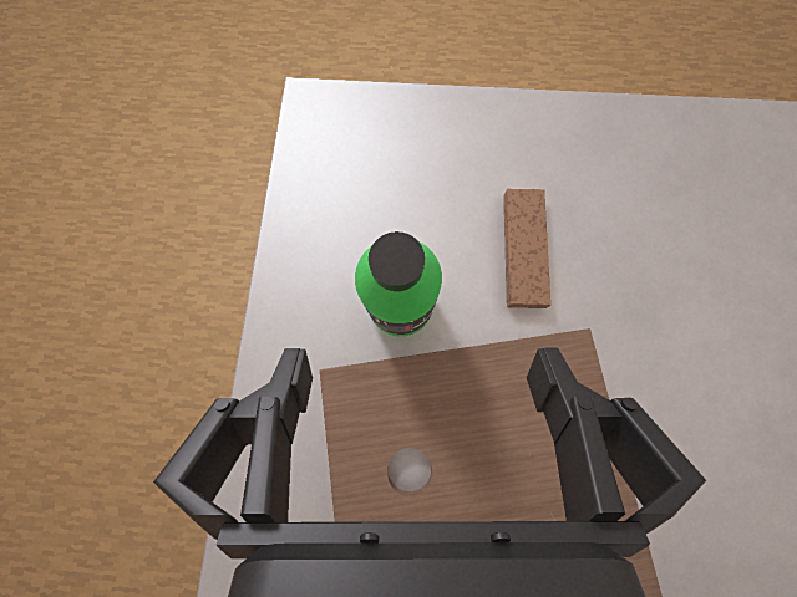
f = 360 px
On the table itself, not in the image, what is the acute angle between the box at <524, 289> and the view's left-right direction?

88°.

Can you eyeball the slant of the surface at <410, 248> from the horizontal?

0°.

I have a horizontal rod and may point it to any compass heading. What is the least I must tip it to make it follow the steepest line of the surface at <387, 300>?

59°.

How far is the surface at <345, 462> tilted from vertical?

90°.

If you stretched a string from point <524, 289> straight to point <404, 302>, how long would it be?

13.1 centimeters.

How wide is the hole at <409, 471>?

3.3 centimeters.

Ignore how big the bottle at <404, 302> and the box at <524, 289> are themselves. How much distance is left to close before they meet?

6.1 centimeters.

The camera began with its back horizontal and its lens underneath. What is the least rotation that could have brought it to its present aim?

13°.

